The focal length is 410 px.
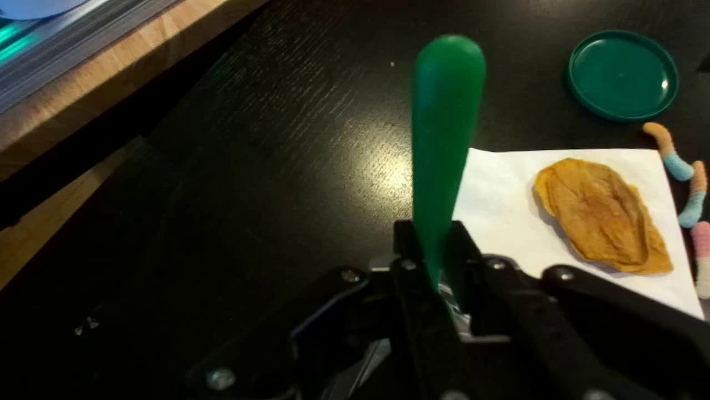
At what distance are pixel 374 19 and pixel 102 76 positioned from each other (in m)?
0.26

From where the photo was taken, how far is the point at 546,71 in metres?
0.35

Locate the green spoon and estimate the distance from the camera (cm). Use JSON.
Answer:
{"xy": [447, 111], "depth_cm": 11.7}

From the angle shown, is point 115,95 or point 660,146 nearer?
point 660,146

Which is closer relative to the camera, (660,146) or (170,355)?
(170,355)

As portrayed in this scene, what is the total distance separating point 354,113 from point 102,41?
0.26 m

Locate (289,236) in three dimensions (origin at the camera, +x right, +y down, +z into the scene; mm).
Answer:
(-52, 26, 310)

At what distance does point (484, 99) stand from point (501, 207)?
0.10 metres

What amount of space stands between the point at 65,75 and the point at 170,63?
93 mm

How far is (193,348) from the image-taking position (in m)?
0.29

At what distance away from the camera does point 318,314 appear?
10.4cm

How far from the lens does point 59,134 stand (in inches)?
15.37

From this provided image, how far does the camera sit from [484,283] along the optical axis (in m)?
0.12

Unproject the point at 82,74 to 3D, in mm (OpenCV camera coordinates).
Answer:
(-261, -121, 386)

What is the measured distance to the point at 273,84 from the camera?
1.179 feet

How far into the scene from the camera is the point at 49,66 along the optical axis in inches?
15.19

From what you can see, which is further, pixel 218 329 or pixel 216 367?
pixel 218 329

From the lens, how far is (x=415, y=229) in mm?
156
